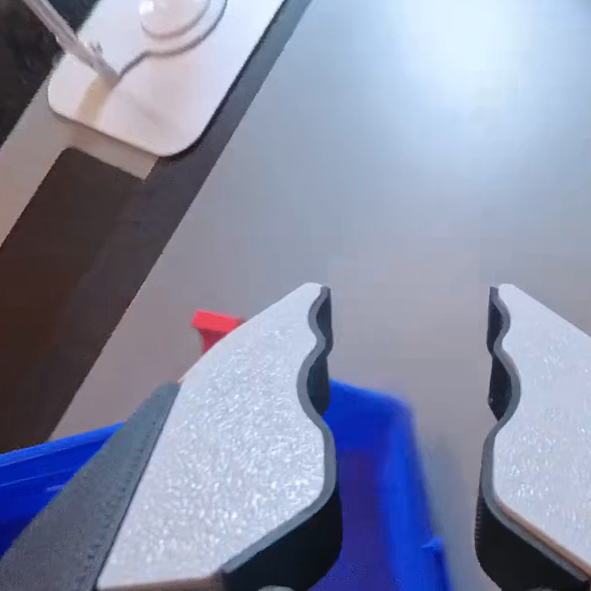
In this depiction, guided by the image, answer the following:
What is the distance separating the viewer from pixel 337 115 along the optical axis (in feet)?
1.158

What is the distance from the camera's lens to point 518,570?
0.064 metres

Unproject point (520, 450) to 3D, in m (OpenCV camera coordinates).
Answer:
(0.035, 0.024, 0.073)

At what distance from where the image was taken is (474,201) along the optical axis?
289 millimetres

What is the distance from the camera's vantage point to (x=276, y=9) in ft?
1.321

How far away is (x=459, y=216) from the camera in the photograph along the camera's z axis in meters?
0.291

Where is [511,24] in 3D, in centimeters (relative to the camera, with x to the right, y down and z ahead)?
(13.9, -17.1, 31.4)

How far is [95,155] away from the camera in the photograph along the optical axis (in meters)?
0.443

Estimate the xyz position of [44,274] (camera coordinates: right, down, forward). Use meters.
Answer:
(-0.170, -0.013, 0.426)

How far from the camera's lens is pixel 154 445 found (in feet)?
0.283

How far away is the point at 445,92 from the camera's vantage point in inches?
12.62

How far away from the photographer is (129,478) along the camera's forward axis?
0.265 ft
